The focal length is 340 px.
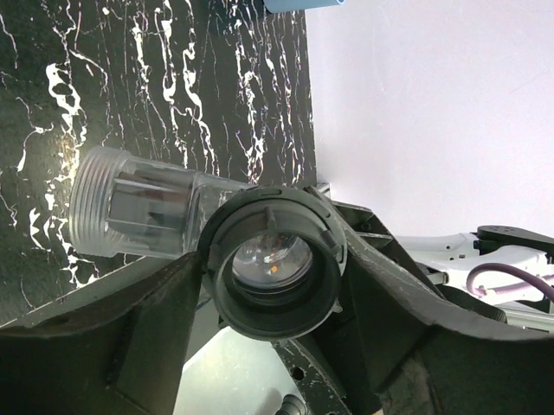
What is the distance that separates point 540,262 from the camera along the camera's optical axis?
410 mm

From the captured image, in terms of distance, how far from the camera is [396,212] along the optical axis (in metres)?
0.817

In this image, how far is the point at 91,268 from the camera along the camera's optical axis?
329mm

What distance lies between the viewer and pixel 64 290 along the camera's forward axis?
1.005 feet

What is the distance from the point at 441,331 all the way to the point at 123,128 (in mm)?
364

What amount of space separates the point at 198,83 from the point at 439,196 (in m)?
0.582

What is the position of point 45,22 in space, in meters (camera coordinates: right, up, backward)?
(-0.197, 0.159, -0.283)

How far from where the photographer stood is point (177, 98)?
16.38 inches

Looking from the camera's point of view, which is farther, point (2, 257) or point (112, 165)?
point (2, 257)

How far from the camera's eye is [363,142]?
31.59 inches

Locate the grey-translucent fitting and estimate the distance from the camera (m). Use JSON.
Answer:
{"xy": [130, 212], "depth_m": 0.168}

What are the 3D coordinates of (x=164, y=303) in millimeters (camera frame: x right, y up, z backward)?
(-33, -27, -97)

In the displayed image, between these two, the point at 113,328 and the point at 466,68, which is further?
the point at 466,68

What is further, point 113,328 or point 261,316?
point 261,316

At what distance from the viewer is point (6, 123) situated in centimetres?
26.2

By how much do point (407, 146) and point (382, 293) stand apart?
732 mm

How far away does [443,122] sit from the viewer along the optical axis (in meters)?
0.714

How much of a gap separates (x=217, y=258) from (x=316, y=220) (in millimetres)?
45
